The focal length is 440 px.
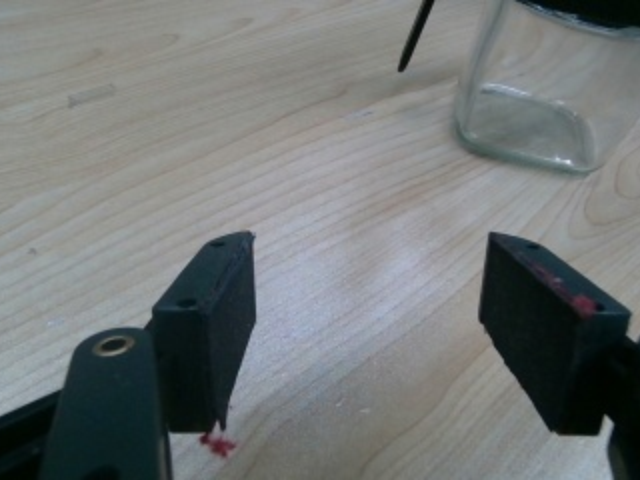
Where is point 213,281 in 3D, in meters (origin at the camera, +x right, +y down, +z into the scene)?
(-0.019, 0.007, 0.077)

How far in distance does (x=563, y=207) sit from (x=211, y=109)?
0.541ft

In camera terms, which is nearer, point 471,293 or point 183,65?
point 471,293

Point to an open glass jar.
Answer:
(565, 91)

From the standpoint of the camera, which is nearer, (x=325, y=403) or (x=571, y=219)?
(x=325, y=403)

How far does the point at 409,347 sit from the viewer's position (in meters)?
0.14

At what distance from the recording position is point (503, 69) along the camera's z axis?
0.17m

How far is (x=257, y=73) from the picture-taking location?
0.757 ft

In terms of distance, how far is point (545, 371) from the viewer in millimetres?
77

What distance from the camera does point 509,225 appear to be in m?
0.17

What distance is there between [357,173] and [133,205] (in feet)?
0.29

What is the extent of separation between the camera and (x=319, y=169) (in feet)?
0.61

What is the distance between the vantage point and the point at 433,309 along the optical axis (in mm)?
145

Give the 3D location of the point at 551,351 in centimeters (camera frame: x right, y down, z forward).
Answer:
(4.0, 1.9, 7.4)

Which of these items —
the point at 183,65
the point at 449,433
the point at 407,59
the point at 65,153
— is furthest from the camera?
the point at 183,65

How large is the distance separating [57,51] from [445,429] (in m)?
0.25

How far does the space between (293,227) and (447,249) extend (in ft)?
0.19

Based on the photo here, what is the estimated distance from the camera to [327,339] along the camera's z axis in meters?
0.13
